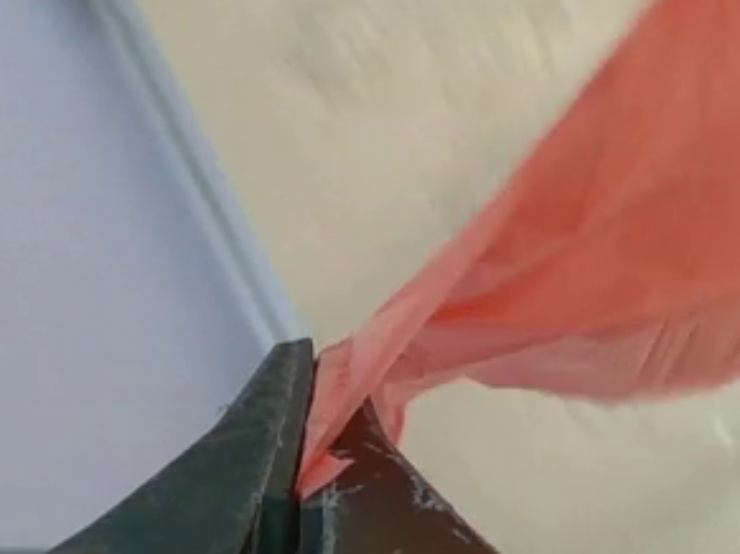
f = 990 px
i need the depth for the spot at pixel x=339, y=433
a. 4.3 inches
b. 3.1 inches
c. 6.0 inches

a

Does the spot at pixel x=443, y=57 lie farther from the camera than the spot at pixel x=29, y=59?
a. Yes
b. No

b

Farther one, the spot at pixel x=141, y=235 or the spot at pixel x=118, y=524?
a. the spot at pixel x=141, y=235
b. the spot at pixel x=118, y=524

a

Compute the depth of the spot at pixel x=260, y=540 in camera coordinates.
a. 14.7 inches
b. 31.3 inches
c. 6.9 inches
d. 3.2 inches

d

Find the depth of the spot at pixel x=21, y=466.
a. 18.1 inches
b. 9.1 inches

a

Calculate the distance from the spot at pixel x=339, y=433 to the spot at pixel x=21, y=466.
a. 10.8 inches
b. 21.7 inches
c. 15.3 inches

c

